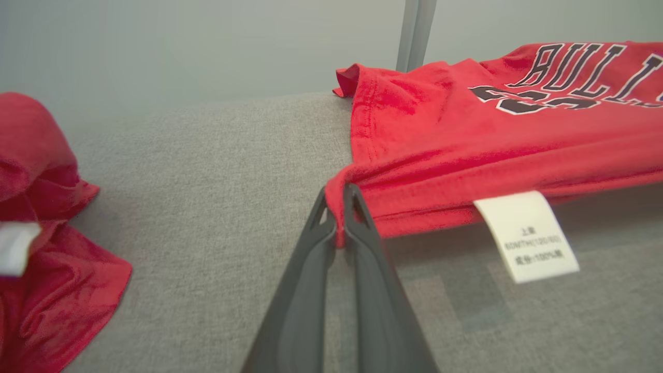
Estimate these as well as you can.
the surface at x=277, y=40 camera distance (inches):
19.9
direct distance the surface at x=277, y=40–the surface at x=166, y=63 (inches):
8.8
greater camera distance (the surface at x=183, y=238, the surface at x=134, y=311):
surface at x=183, y=238
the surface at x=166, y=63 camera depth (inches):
19.2
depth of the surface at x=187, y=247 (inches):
5.4
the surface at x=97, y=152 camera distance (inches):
8.4
